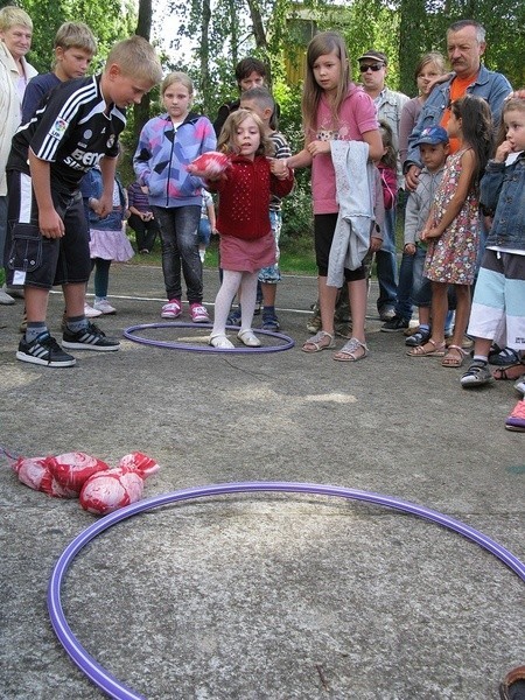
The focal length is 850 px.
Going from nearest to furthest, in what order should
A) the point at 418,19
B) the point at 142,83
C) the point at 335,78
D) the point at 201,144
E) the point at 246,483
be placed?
1. the point at 246,483
2. the point at 142,83
3. the point at 335,78
4. the point at 201,144
5. the point at 418,19

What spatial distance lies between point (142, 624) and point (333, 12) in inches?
928

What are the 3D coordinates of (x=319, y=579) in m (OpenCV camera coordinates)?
(0.16, 0.66, 2.45)

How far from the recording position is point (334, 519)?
2.91 metres

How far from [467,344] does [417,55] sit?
1448 centimetres

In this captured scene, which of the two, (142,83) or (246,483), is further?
(142,83)

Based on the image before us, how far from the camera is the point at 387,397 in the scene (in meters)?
4.62

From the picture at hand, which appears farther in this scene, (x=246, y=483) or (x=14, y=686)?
(x=246, y=483)

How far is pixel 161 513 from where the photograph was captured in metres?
2.87

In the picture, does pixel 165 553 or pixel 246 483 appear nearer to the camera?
pixel 165 553

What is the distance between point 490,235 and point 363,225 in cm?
95

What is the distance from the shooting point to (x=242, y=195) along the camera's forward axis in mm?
5766

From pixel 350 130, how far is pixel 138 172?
6.38 feet

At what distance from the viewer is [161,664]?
1.99 meters

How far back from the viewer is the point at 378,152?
565 centimetres

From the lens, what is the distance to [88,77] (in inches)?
192

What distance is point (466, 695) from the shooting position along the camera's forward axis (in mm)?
1954

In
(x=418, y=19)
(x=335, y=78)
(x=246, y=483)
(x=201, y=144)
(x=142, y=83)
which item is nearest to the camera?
(x=246, y=483)

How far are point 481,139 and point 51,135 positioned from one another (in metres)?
2.72

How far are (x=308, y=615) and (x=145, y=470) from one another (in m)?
1.09

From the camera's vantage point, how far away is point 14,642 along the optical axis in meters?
2.05

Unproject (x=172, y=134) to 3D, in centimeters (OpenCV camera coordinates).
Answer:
(-71, -169, 669)

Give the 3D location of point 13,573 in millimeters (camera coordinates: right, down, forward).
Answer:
(-696, 624, 2381)
